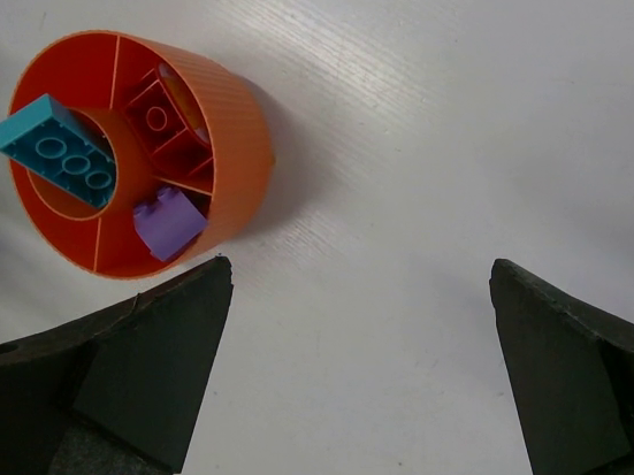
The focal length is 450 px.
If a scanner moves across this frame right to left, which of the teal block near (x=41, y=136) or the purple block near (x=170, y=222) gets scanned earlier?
The purple block.
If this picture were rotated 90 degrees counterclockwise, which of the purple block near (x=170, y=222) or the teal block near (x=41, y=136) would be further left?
The teal block.
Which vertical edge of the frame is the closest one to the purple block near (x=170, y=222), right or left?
Left.
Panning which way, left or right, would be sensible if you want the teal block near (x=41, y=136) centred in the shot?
Left.
